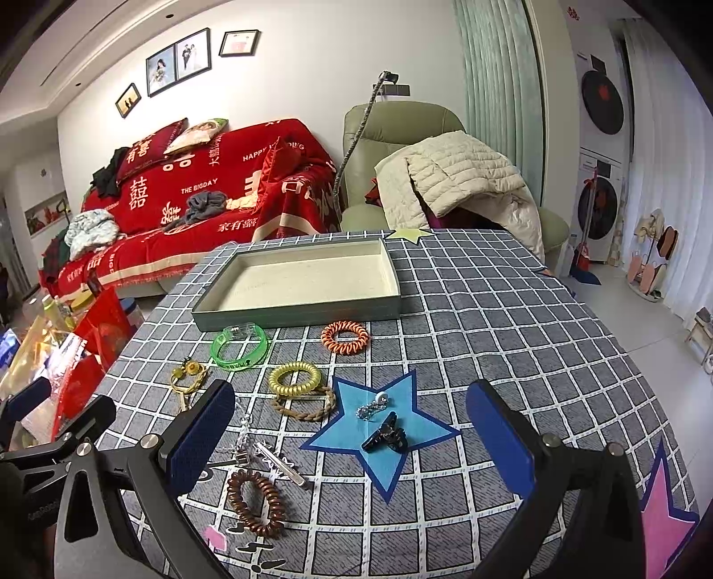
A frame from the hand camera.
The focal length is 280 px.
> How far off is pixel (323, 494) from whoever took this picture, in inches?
6.9 in.
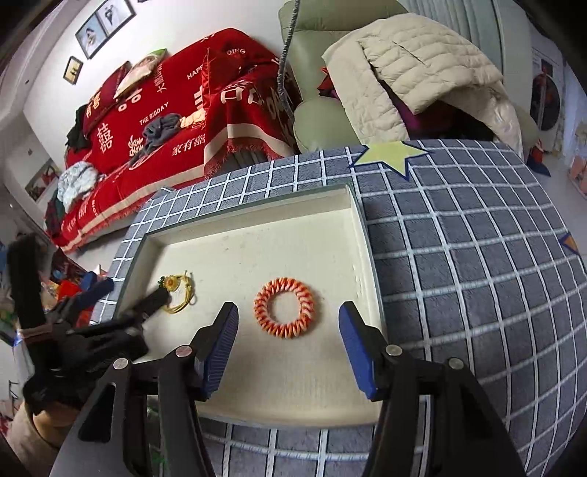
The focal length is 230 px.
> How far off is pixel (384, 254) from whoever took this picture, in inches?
7.8 in.
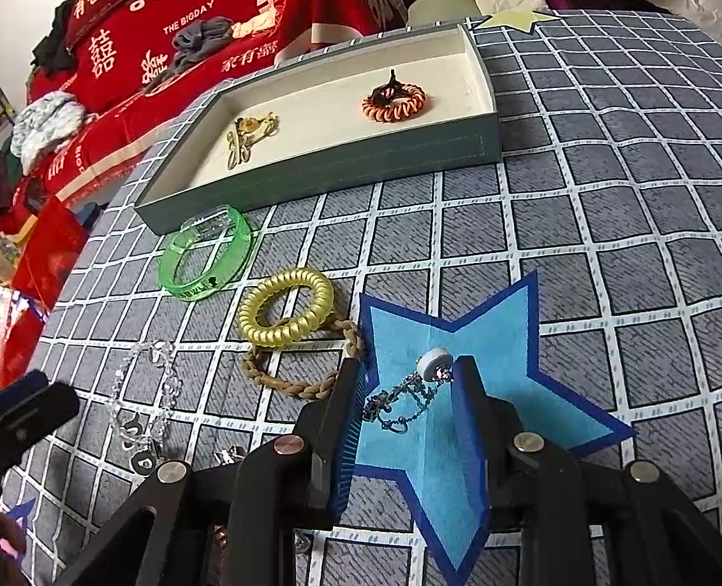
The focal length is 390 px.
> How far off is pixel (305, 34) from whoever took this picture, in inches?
33.7 in.
